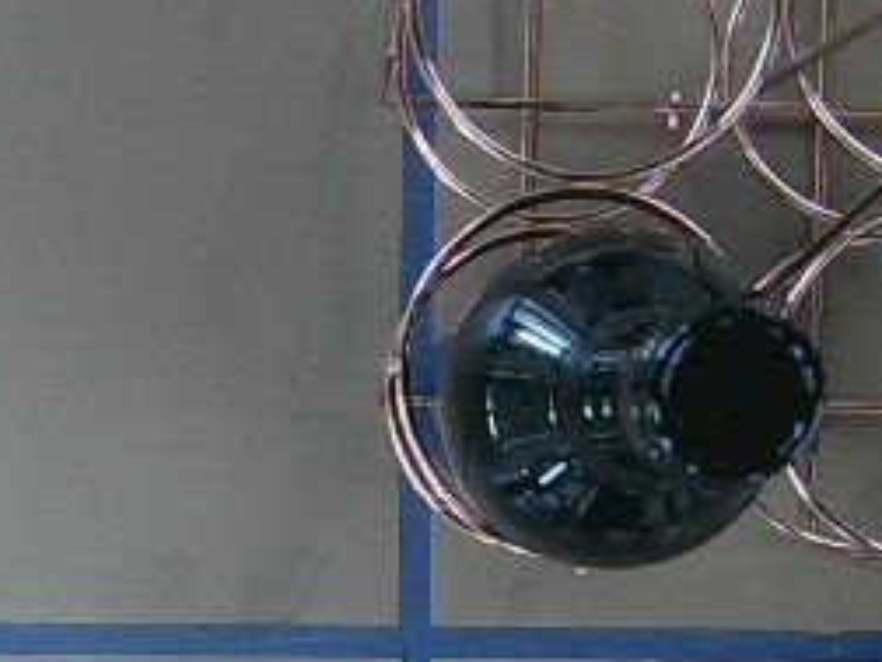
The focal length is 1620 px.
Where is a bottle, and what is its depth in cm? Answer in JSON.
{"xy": [621, 401], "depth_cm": 26.1}
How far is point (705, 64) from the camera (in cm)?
48.5
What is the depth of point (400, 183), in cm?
48.9
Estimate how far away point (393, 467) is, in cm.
49.4
